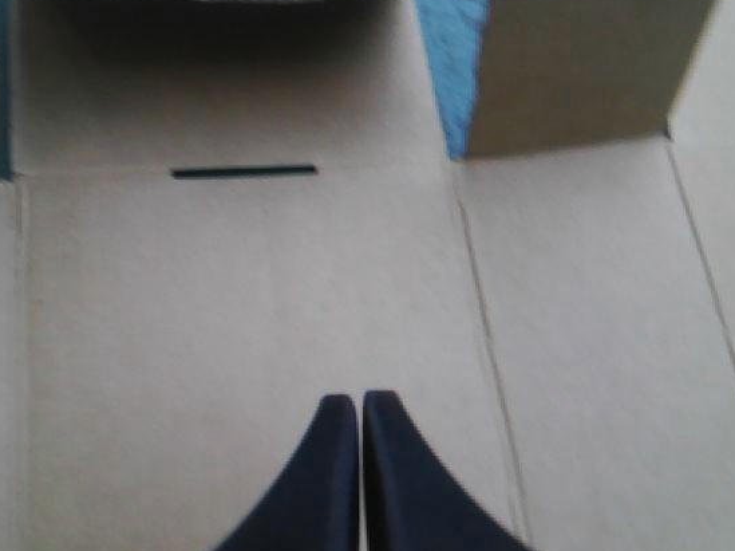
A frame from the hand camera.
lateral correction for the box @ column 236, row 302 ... left
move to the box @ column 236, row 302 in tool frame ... 46 mm to the left / 33 mm down / 140 mm forward
